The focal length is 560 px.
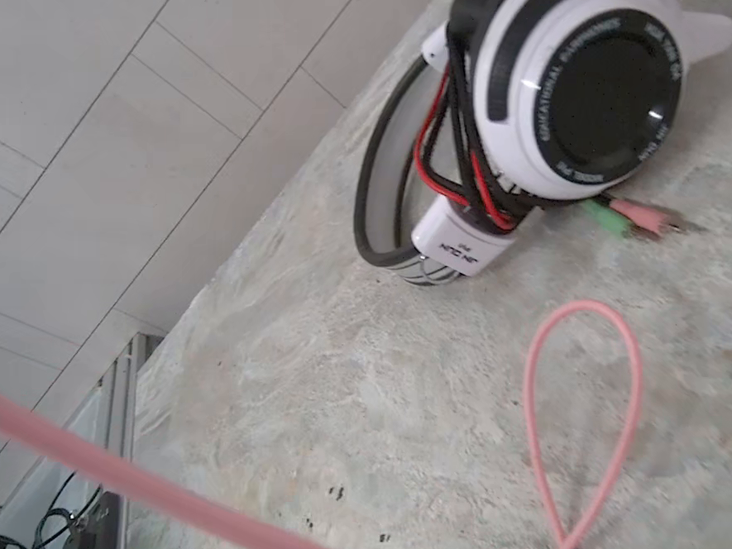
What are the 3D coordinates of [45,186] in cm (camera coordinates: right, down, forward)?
(-30.5, -8.1, 62.2)

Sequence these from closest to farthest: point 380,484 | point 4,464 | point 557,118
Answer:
1. point 557,118
2. point 380,484
3. point 4,464

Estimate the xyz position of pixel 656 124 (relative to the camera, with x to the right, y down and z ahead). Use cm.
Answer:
(12.5, -6.0, 22.1)

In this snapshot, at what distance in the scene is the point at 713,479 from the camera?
173 millimetres

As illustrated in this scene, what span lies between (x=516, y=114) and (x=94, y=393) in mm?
640

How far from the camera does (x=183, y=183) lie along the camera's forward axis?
0.648 metres

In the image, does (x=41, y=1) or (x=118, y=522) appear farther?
(x=41, y=1)

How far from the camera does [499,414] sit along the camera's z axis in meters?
0.257

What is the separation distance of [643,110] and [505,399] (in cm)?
13.7

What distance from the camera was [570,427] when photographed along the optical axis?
225 mm

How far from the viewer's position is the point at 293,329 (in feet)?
1.467

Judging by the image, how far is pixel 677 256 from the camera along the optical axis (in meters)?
0.221

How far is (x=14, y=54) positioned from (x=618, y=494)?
0.603m

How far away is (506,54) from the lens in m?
0.217

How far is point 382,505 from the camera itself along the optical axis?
29.0cm

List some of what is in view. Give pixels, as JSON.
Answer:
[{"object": "loose pink cord", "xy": [581, 433]}]

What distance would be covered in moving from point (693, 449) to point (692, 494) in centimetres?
1.5

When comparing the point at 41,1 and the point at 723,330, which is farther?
the point at 41,1
